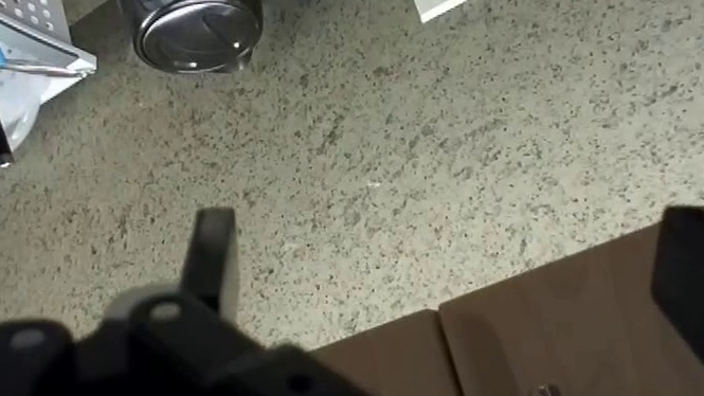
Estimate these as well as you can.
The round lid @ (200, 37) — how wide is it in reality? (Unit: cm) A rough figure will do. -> roughly 11 centimetres
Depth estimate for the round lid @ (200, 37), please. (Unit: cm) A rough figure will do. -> roughly 72 centimetres
